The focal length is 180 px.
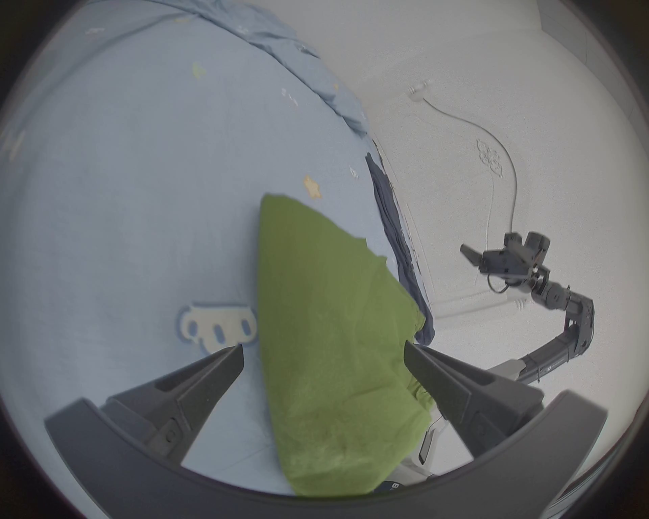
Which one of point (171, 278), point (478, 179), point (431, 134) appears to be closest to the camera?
point (171, 278)

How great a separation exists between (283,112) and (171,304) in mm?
319

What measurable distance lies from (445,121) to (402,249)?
88.7 cm

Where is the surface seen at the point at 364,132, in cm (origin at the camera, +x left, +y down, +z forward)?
(-18.2, -57.2, 67.3)

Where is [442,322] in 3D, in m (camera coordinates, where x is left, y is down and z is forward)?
(-0.564, 0.298, 0.713)

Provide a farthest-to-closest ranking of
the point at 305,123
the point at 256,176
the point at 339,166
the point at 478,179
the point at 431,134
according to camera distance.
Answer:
the point at 431,134, the point at 478,179, the point at 339,166, the point at 305,123, the point at 256,176

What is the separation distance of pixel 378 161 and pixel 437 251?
1.751ft

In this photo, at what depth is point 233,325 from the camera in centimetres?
10.2

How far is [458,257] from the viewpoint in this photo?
69.7 cm

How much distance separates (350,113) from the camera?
56.9 cm

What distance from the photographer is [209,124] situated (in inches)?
4.84

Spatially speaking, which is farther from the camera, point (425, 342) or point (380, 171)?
point (380, 171)

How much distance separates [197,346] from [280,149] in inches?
8.90

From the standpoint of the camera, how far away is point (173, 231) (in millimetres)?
88

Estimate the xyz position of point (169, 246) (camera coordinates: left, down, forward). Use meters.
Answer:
(0.093, -0.008, 0.084)

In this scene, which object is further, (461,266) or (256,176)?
(461,266)

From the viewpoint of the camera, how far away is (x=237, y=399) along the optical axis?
0.085 m

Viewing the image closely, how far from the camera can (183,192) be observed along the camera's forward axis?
9.7 centimetres

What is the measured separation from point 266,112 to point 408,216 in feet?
2.742

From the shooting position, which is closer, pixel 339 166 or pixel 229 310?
pixel 229 310

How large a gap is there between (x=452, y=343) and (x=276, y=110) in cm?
103.0

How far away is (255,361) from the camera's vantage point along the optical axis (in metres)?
0.105

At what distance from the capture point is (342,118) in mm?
569
